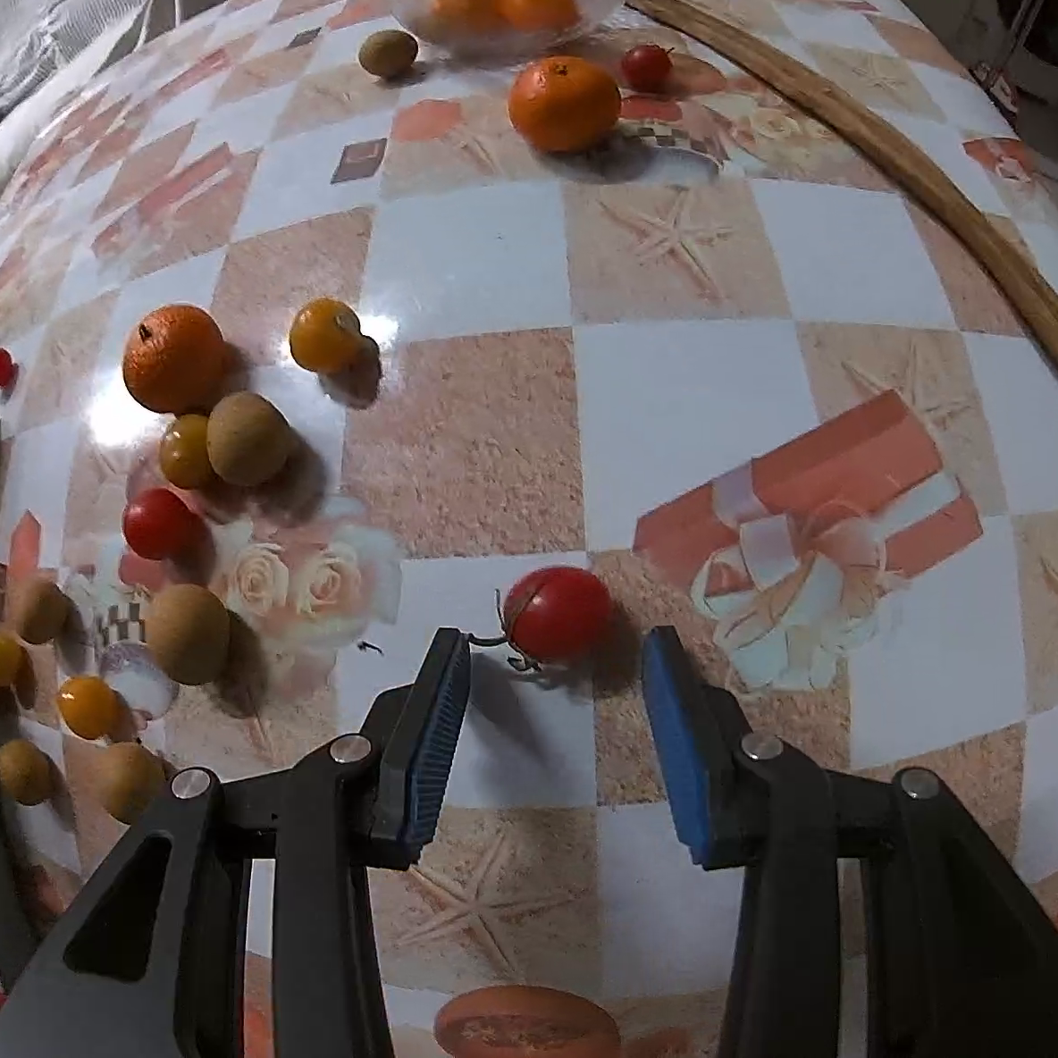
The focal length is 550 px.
Which of the curved wooden stick @ (812,91) or the red tomato @ (558,608) would a wiper moving downward from the image's top border reach sooner? the curved wooden stick
Which way should a wrist camera swing, left or right, to re-center its view from the orange @ (564,104) to the curved wooden stick @ (812,91)? right
If you cut the picture in two and binned the half with the curved wooden stick @ (812,91), which half, right or left, did you bin? right
If this image were a map with north pointing up, which of the curved wooden stick @ (812,91) or the red tomato @ (558,608) would lie further north? the curved wooden stick
